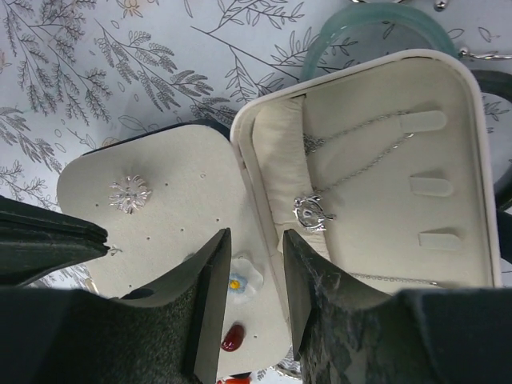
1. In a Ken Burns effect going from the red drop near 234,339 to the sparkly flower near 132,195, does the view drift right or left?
Left.
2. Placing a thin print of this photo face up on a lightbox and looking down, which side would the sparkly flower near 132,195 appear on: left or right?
Left.
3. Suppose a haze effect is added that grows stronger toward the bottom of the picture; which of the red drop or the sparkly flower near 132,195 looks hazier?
The red drop.
